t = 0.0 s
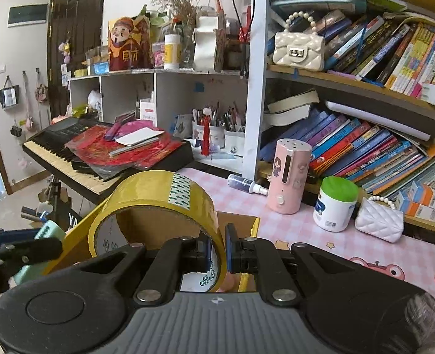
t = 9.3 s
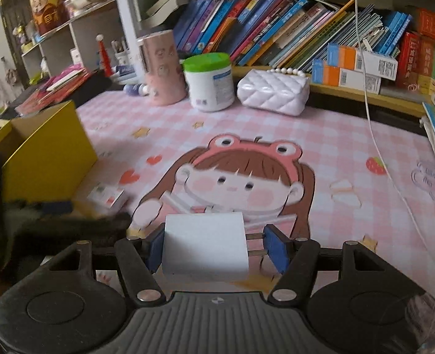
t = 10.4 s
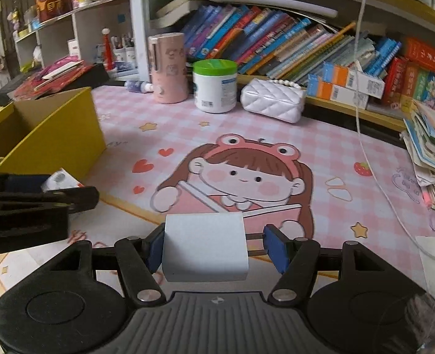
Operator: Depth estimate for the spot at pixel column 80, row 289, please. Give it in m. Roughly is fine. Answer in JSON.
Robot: {"answer_m": 0.05}
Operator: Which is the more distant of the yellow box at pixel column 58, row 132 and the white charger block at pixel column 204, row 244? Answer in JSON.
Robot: {"answer": "yellow box"}
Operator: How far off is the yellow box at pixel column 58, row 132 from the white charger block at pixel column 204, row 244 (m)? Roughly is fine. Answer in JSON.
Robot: {"answer_m": 0.26}
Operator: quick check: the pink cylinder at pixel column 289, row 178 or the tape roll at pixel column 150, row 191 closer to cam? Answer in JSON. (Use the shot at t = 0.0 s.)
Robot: {"answer": "tape roll"}
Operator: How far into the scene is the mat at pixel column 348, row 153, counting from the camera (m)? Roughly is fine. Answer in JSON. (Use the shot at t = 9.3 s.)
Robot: {"answer_m": 0.30}
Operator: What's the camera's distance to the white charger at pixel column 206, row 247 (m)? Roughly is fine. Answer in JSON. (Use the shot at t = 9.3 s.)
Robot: {"answer_m": 0.12}
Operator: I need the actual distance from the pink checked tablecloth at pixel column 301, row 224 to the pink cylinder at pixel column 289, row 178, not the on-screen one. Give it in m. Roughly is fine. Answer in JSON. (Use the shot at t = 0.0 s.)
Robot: {"answer_m": 0.11}
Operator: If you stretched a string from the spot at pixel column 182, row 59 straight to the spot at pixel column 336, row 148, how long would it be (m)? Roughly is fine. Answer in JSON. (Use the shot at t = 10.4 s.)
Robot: {"answer_m": 0.37}
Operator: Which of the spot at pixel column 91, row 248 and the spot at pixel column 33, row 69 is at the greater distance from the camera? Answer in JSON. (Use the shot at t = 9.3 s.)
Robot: {"answer": "spot at pixel column 33, row 69"}
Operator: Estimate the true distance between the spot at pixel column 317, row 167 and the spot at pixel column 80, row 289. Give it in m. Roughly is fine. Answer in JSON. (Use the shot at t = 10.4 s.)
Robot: {"answer_m": 0.34}
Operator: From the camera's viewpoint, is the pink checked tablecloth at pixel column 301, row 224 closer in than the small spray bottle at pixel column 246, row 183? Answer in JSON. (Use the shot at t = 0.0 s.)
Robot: {"answer": true}
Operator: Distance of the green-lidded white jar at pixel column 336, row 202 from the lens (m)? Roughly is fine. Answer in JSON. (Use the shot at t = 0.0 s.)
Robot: {"answer_m": 0.43}
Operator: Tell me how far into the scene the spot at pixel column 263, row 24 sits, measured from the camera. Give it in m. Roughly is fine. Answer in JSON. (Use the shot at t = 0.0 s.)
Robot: {"answer_m": 0.45}
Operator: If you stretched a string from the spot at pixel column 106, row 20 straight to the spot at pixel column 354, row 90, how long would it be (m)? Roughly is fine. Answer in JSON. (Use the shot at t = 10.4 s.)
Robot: {"answer_m": 0.97}
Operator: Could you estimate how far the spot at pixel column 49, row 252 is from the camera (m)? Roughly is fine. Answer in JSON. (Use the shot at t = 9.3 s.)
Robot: {"answer_m": 0.13}
